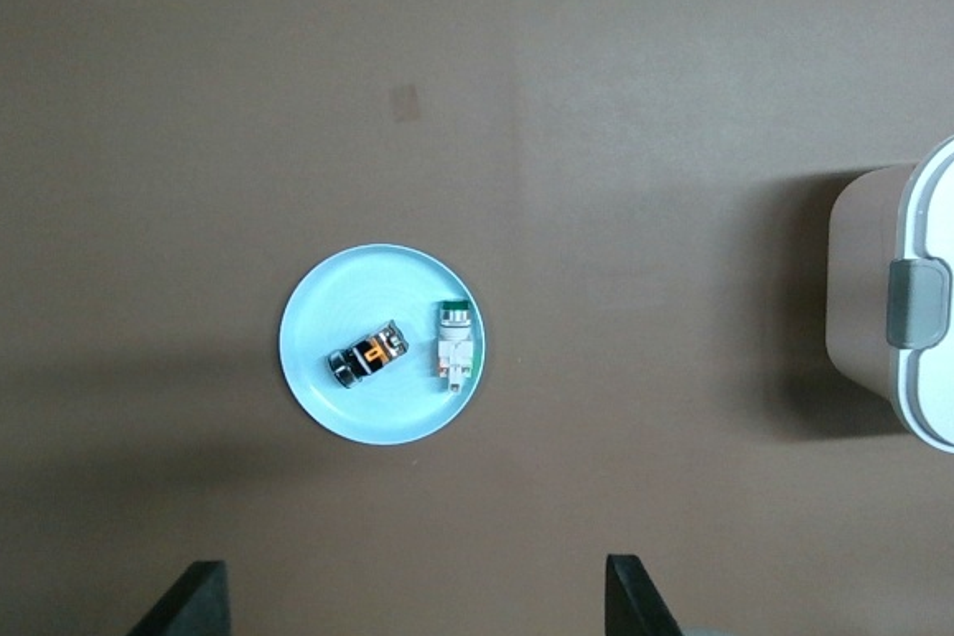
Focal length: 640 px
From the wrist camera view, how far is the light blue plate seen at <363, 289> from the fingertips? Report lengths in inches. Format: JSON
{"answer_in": 17.1}
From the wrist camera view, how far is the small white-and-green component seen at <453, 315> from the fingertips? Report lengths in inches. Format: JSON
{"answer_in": 16.0}
